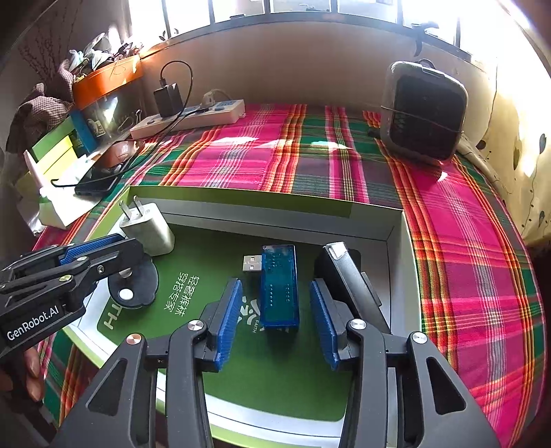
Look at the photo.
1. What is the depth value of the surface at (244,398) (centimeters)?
9.1cm.
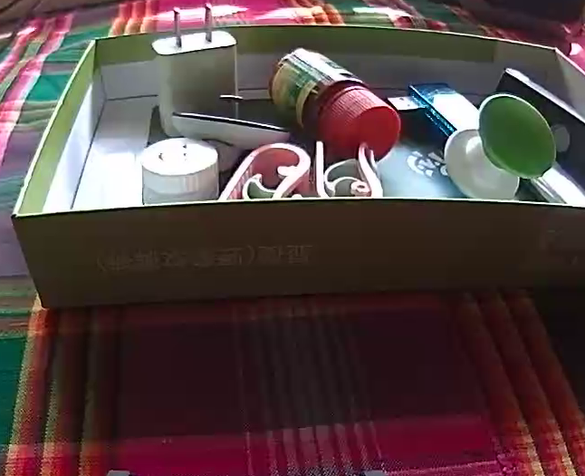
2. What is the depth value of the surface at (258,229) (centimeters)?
14.7cm.
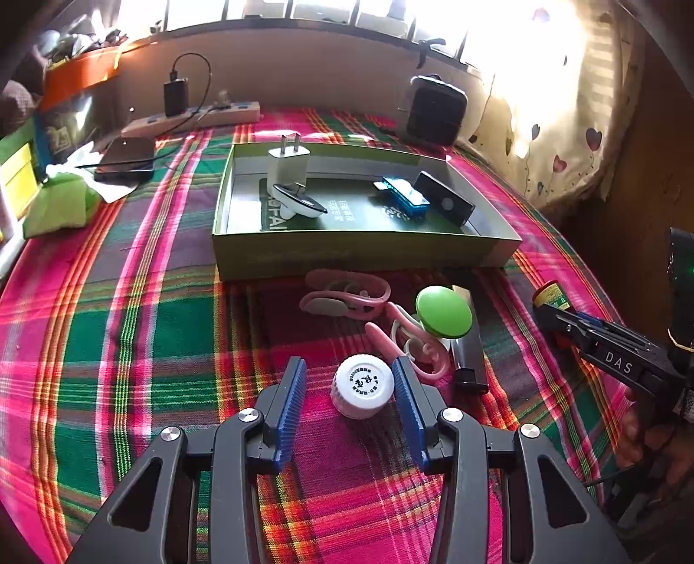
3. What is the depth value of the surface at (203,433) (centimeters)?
6.9cm.
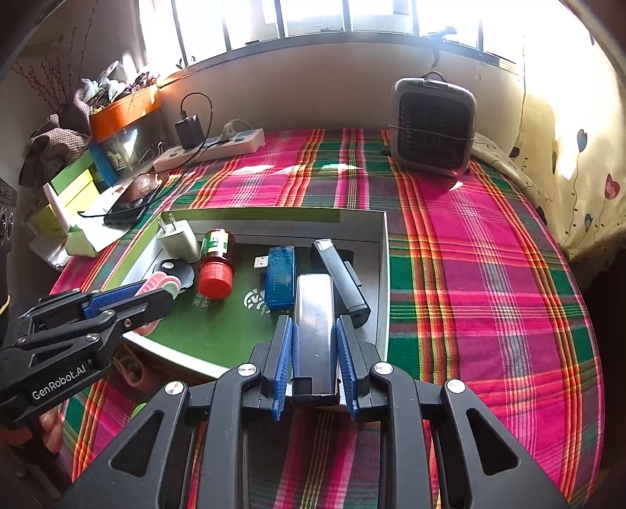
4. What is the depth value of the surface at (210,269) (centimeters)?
17.2cm.
